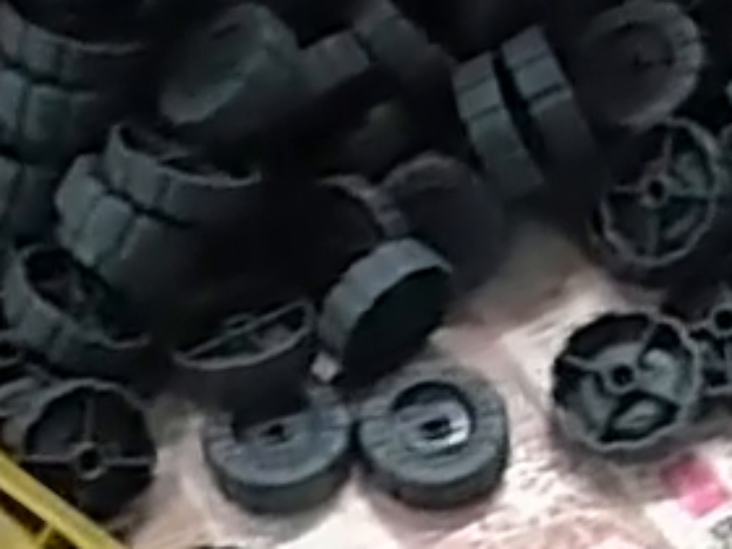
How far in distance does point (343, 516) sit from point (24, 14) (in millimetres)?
156

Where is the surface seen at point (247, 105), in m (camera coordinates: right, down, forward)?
(-0.030, -0.043, 0.415)

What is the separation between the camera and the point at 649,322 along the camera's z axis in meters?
0.425

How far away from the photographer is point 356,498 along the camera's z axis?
0.419 metres

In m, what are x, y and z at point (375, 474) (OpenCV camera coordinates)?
(0.002, 0.052, 0.420)

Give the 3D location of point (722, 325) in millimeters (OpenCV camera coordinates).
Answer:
(94, 13, 427)

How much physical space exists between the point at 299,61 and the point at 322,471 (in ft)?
0.351

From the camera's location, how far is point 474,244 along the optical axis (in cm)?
44.3

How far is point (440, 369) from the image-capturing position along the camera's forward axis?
1.396ft

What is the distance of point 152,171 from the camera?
0.407 meters

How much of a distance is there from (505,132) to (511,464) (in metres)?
0.088

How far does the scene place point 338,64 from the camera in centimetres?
43.6

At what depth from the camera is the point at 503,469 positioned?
42.5 centimetres

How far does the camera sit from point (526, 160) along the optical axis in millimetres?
432

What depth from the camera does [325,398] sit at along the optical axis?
42.8 centimetres
